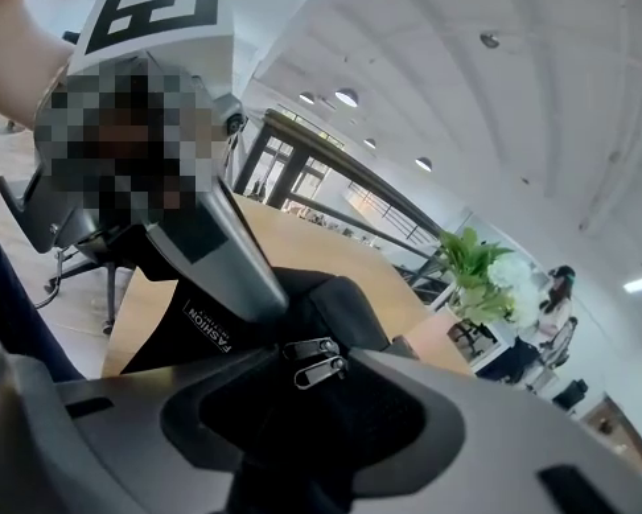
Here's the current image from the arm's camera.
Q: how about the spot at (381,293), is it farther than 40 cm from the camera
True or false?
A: True.
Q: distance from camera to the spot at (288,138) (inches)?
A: I'd say 23.1 in.
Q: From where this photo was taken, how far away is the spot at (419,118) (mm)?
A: It's about 4173 mm away.
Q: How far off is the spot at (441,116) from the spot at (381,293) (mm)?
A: It comes to 5282 mm.
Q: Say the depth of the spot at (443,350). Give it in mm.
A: It's roughly 477 mm from the lens.
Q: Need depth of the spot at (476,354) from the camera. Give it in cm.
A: I'd estimate 248.6 cm.
